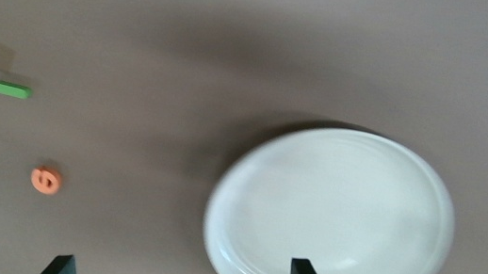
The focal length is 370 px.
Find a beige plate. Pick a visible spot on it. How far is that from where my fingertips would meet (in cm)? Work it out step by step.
Where the fingertips would meet: pixel (186, 265), depth ≈ 16.4 cm
Beige plate: pixel (331, 217), depth ≈ 32.3 cm
Ahead = object depth - fingertip depth = 32.3 - 16.4 = 15.9 cm
Right of the fingertips ≈ 11.8 cm
Down from the fingertips ≈ 1.6 cm
Straight-line distance = √(ahead² + right² + down²) = √(15.9² + 11.8² + 1.6²) = 19.9 cm
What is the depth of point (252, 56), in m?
0.28
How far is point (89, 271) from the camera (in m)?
0.39
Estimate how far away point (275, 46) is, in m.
0.27
